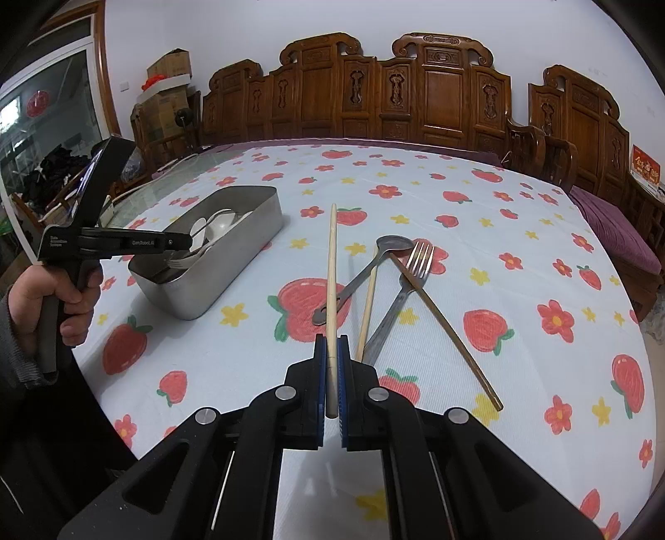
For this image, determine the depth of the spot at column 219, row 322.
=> 24 cm.
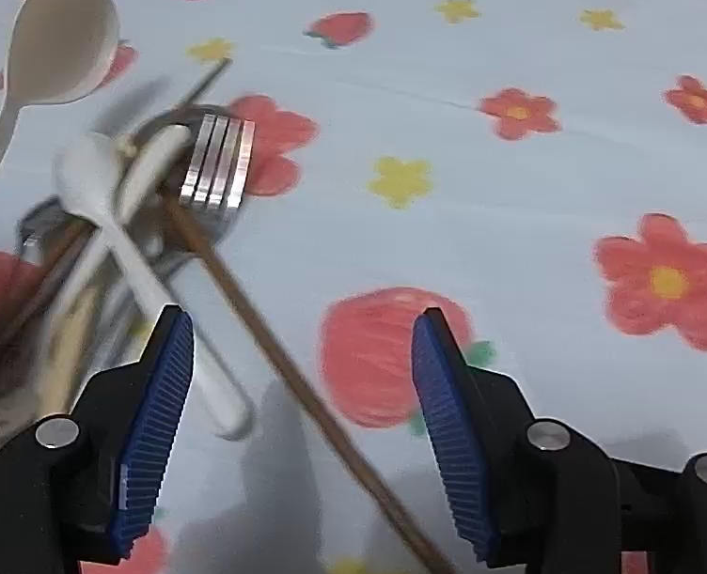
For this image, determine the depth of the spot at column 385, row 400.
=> 17 cm.
